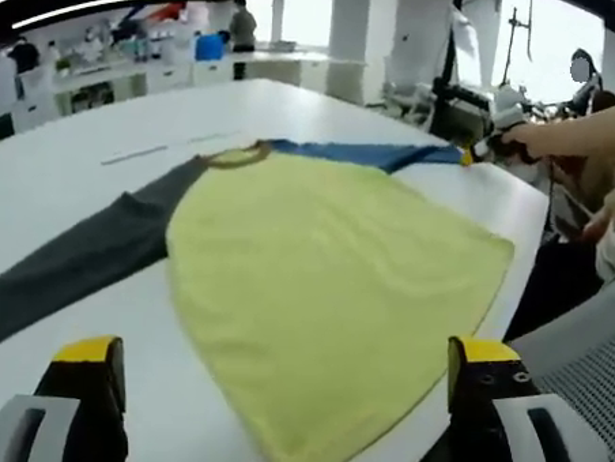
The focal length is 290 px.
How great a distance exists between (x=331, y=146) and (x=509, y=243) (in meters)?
0.353

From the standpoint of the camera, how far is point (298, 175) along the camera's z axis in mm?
421

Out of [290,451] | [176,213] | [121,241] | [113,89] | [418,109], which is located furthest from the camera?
[113,89]

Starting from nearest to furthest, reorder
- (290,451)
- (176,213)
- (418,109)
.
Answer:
1. (290,451)
2. (176,213)
3. (418,109)

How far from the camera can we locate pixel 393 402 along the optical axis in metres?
0.173

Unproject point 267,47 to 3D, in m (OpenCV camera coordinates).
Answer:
(-0.579, -2.867, 3.835)

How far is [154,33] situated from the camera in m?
4.284

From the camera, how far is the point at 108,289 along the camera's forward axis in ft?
0.725

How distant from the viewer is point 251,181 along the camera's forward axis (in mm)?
392

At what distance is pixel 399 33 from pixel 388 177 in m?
4.710

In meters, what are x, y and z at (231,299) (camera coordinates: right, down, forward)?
(-0.064, 0.059, 0.238)

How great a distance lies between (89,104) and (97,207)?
484.4cm

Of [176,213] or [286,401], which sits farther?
[176,213]

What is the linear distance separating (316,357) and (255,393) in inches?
2.08

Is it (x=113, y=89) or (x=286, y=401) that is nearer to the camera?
(x=286, y=401)

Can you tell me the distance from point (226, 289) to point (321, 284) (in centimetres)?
8.6

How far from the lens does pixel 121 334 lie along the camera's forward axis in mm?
191

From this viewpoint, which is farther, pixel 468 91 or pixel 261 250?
pixel 468 91

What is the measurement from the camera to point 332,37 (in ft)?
12.129

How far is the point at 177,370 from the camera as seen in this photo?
18.2 cm

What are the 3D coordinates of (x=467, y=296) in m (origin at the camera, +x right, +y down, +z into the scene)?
(0.164, 0.067, 0.257)

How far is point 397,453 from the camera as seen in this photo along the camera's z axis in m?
0.141

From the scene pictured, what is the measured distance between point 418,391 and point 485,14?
15.528 ft
